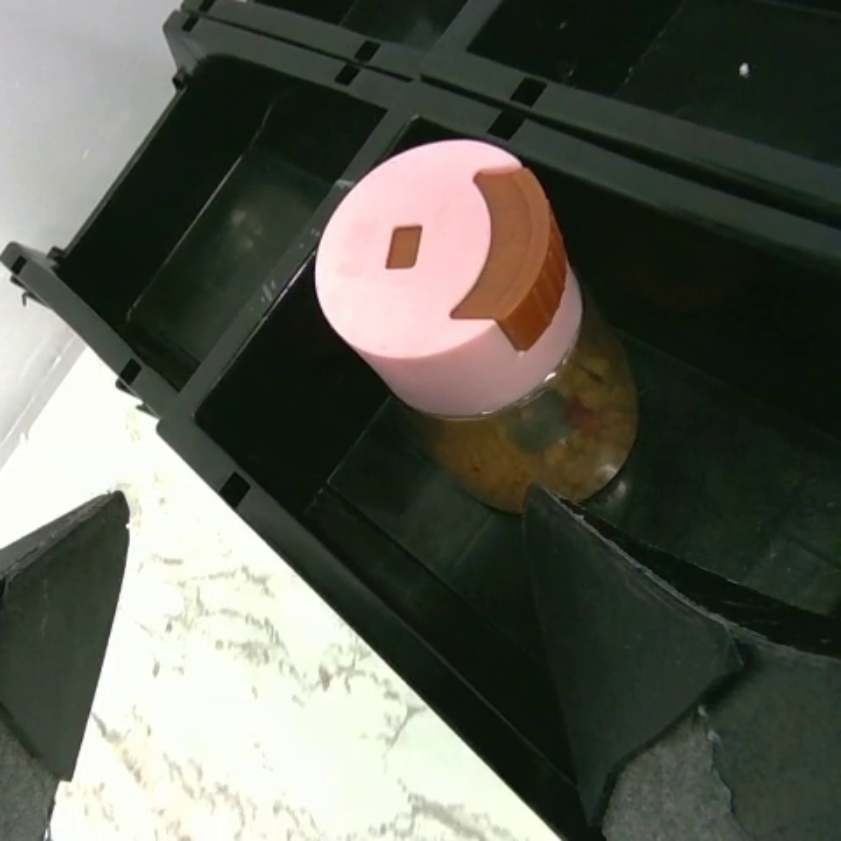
<question>Tell me the sideways distance I'd have to cover to line up with the bottle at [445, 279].
1) 0.023 meters to the right
2) 0.023 meters to the left</question>
<answer>1</answer>
<question>Camera distance of the bottle?
1) 0.126 meters
2) 0.191 meters</question>
<answer>1</answer>
